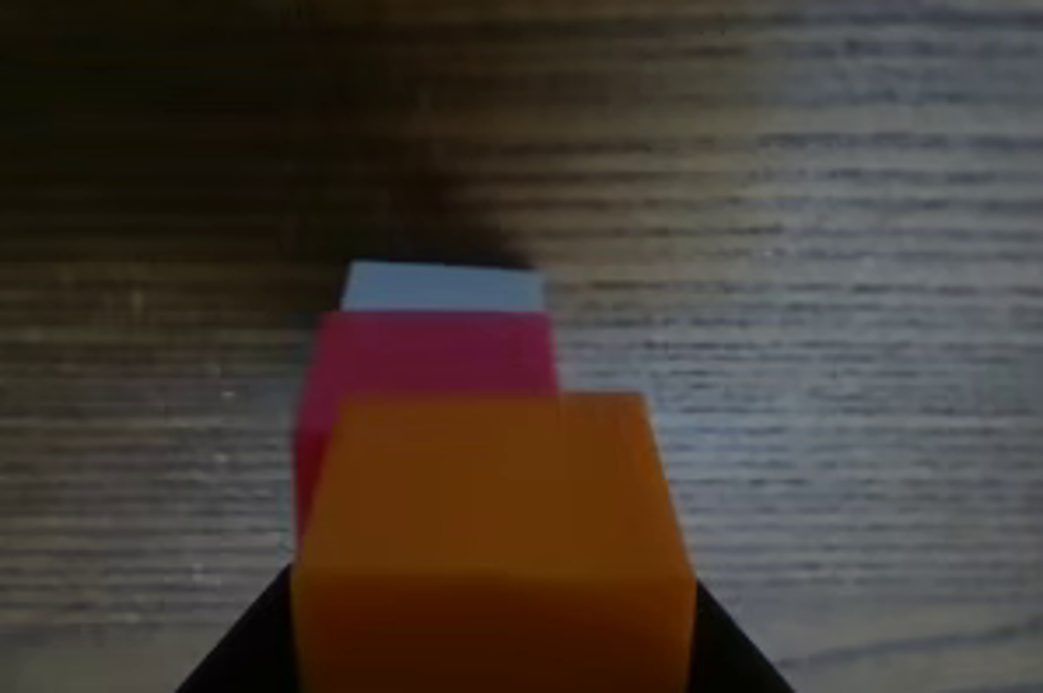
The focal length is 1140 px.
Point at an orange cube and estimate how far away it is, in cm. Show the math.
Location: (495, 579)
Edges: (295, 619), (691, 619)
Apparent size = 691 - 295 = 396 px
True size ≈ 2.7 cm
Depth = focal length · true size / apparent size = 1140 · 2.7 / 396 = 7.8 cm
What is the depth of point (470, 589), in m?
0.076
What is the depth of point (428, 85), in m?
0.148
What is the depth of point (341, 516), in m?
0.081
